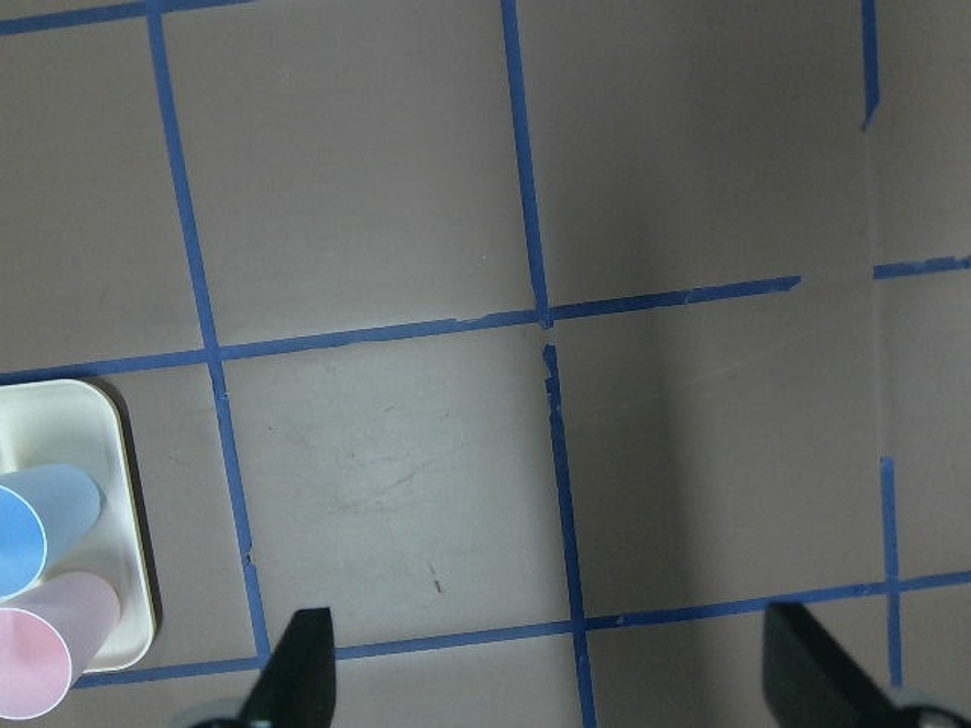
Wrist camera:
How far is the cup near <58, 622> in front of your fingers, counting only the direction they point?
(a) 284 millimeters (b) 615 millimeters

a

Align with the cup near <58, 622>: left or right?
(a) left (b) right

a

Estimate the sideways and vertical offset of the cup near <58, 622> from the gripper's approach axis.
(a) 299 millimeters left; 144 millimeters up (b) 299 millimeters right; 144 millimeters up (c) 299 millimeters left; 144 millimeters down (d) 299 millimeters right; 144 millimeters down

c

